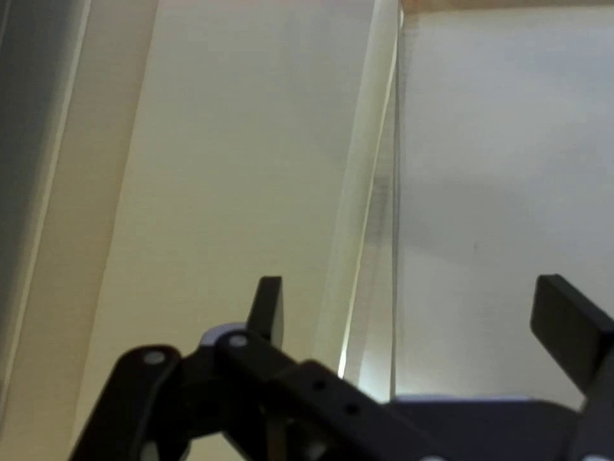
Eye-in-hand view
Prompt: Quick sanity check: the point at [7, 264] more than 200 millimetres out from the camera?
a: Yes
b: No
Response: a

Prompt: If I'm looking through this camera, how far away is the point at [59, 173]?
a: 507 millimetres
b: 342 millimetres
c: 231 millimetres
d: 752 millimetres
Response: b

Prompt: How far is the point at [33, 337] from me, looking through this camera?
a: 538 millimetres
b: 336 millimetres
Response: b

Prompt: How far away from the viewer does the point at [121, 237] sit?
a: 124 millimetres
b: 459 millimetres
c: 192 millimetres
d: 297 millimetres
Response: d

Prompt: The point at [151, 399] and the point at [448, 369]: distance?
a: 334 millimetres
b: 165 millimetres
Response: b

Prompt: How much is the distance from the point at [59, 173] to the point at [490, 276]?
a: 298 millimetres
b: 451 millimetres
Response: a

Prompt: Tell me the depth offset from the point at [151, 399] to the point at [490, 276].
a: 88 millimetres
b: 178 millimetres
c: 125 millimetres
d: 62 millimetres
Response: c

Prompt: Is the point at [448, 369] more distant from the camera than 400 millimetres?
a: No
b: Yes
Response: a

